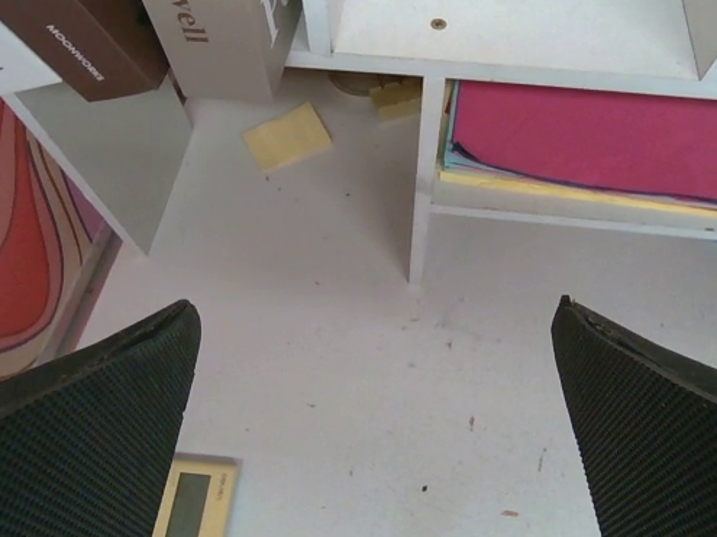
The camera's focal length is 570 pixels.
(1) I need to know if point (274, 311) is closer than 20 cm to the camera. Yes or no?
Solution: No.
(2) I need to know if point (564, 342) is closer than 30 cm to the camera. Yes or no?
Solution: Yes.
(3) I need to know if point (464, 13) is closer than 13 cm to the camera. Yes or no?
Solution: No.
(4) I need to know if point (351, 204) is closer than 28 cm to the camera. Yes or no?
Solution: No.
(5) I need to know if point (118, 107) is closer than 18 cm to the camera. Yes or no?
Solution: No.
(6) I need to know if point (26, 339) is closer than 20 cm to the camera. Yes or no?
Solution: No.
